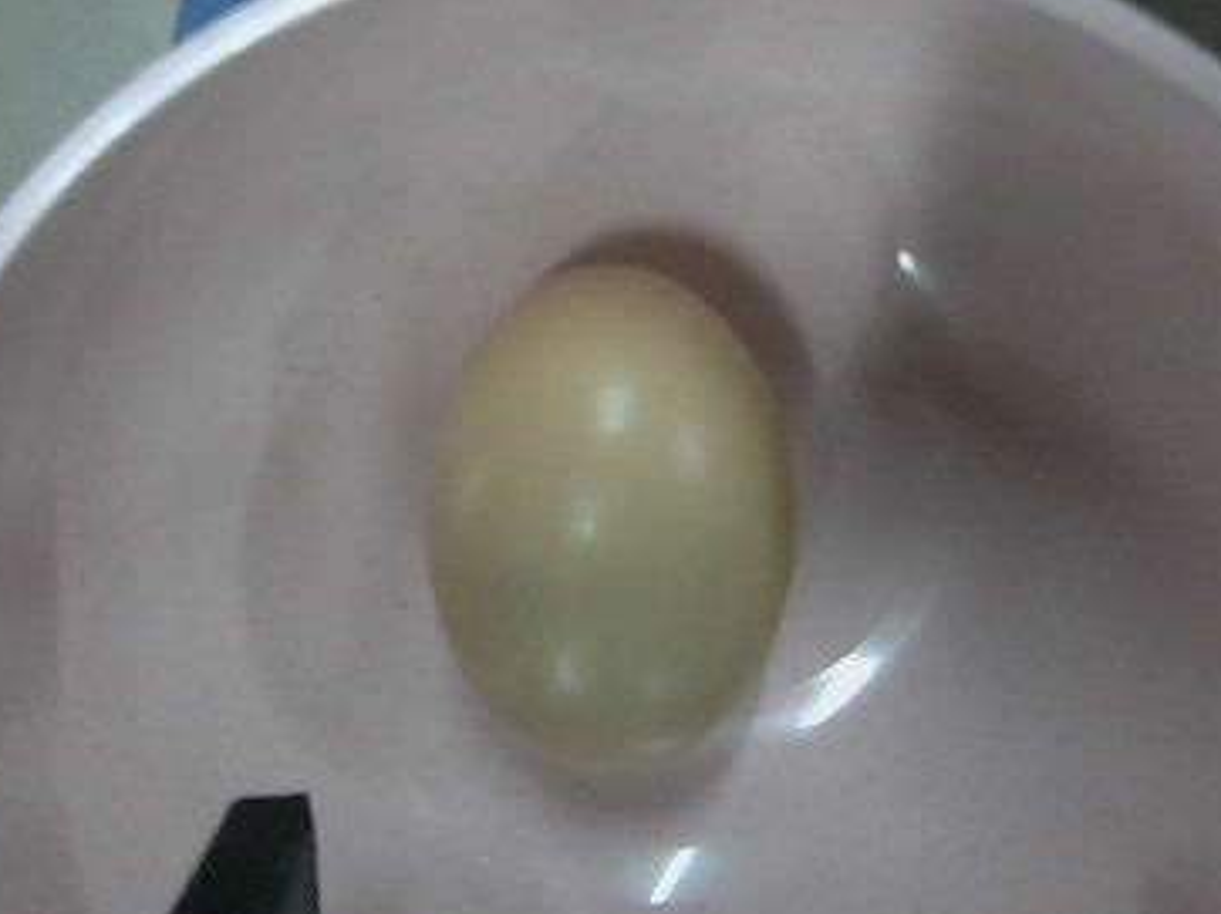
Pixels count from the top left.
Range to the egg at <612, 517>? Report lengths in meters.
0.168 m, roughly.
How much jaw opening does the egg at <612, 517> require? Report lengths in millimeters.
I'd estimate 41 mm.
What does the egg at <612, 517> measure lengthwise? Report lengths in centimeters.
About 5.7 cm, I think.
